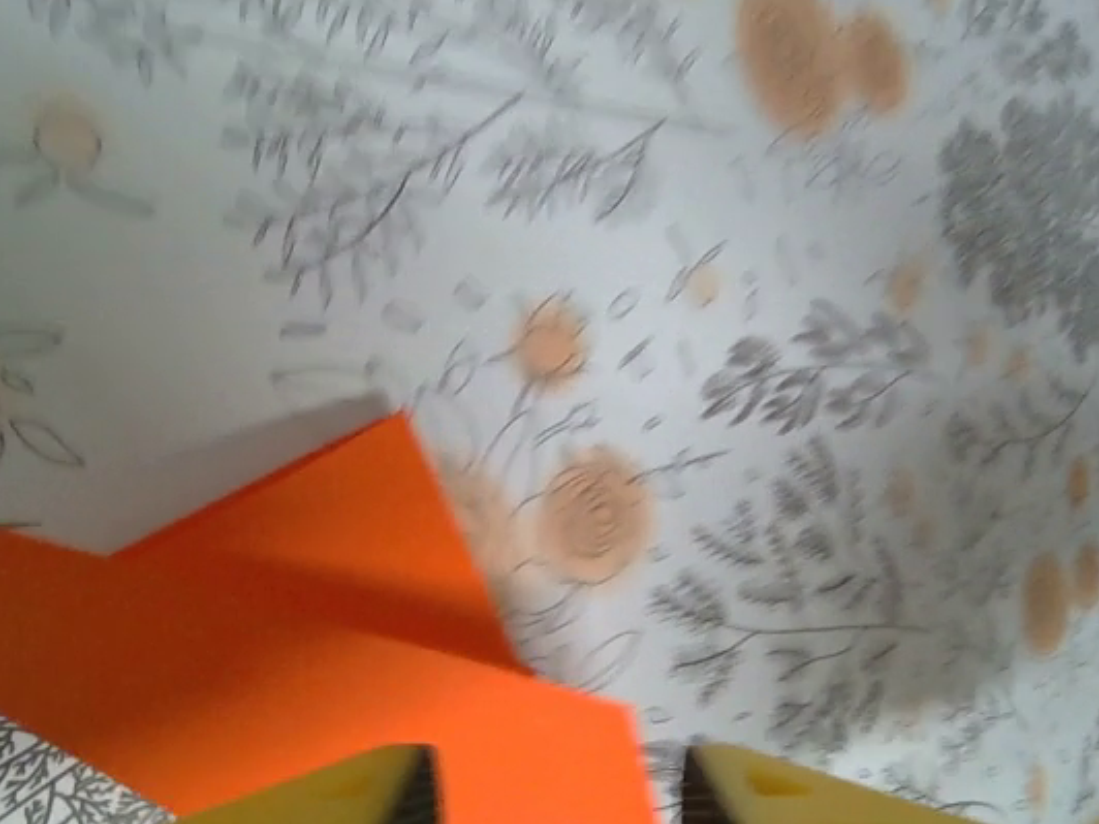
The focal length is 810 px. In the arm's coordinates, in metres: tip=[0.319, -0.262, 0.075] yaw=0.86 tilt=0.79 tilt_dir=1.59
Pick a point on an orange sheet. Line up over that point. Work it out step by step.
Orange sheet: at (558, 794)
Going straight down, the gripper lands at: (397, 714)
Error right in the picture ≈ 0.031 m
Error up in the picture ≈ -0.019 m
Picture right, in the arm's axes = (cos(yaw), sin(yaw)) = (cos(0.86), sin(0.86)) = (0.652, 0.758)
Picture up, in the arm's axes = (-sin(yaw), cos(yaw)) = (-0.758, 0.652)
Move = error right * picture right + error up * picture up = 0.031 * (0.652, 0.758) + (-0.019) * (-0.758, 0.652) = (0.035, 0.011) m
New position = tip + move = (0.319, -0.262) + (0.035, 0.011) = (0.354, -0.251) m
Length of the move = sqrt(0.035^2 + 0.011^2) = 0.037 m
Already lined up (within 0.02 m)? 0.037 >= 0.02, so no
